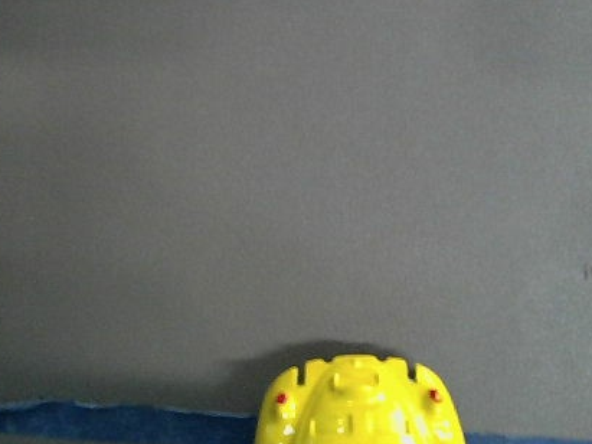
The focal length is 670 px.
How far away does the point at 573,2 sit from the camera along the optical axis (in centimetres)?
15.4

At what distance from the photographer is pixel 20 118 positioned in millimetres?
162

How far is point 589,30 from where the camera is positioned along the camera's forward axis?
15.5 cm

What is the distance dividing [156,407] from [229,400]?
0.060ft

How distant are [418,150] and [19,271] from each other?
0.332ft

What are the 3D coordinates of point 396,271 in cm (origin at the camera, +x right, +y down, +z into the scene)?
(2.4, 1.2, 16.0)

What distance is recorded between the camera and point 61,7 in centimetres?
16.0

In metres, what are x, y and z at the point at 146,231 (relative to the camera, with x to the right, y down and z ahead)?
(-0.036, 0.002, 0.162)

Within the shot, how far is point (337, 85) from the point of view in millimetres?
158

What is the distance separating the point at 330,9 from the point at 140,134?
54 millimetres

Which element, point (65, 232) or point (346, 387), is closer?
point (346, 387)

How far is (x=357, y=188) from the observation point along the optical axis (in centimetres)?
15.9

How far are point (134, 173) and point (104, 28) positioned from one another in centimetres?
3.5

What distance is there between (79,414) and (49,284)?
0.033m

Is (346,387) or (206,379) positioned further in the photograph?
(206,379)

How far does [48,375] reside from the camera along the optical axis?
0.165 m

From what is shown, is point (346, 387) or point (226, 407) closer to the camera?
point (346, 387)

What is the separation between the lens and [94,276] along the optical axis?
0.163 m

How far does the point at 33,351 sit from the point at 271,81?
0.088 m

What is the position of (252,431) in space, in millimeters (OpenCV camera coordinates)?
(-11, 52, 164)

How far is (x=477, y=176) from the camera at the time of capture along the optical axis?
158 millimetres
